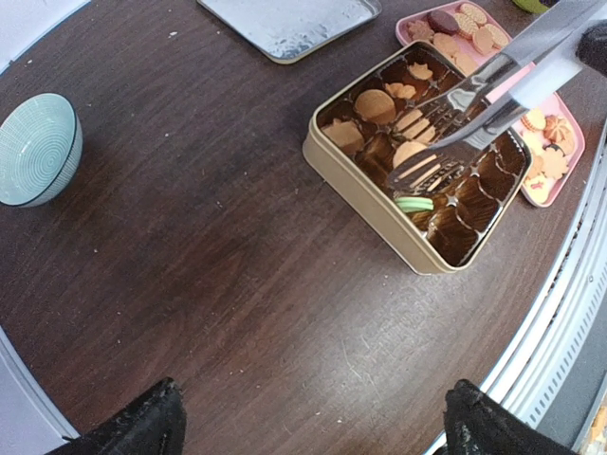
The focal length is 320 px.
Input: what is distance of pixel 76,144 to the camera
Output: Seen from the camera, pixel 76,144 lies at a depth of 0.214 metres.
Input: What's the straight distance from pixel 525,409 over to pixel 76,144?
Output: The 3D distance between pixel 525,409 and pixel 76,144 comes to 0.549 metres.
Input: How far from the camera would you say pixel 455,334 is?
Output: The image puts pixel 455,334 at a depth of 0.293 metres.
Input: In this image, which is closer: pixel 464,270 or pixel 330,148?
Output: The nearer to the camera, of pixel 464,270 and pixel 330,148, is pixel 330,148.
Input: How far from the camera would you say pixel 513,233 is?
Output: Pixel 513,233 is at a depth of 0.325 metres.
Input: Can you tell how far pixel 386,52 is from the camera?
Output: The distance between the lens and pixel 386,52 is 0.339 metres.
Input: Using depth, how far is pixel 330,148 from pixel 386,52?
Output: A straight line from pixel 330,148 to pixel 386,52 would be 0.196 metres long.
Input: How far is pixel 455,334 to pixel 464,270?
Output: distance from pixel 455,334 to pixel 464,270 is roughly 0.066 metres
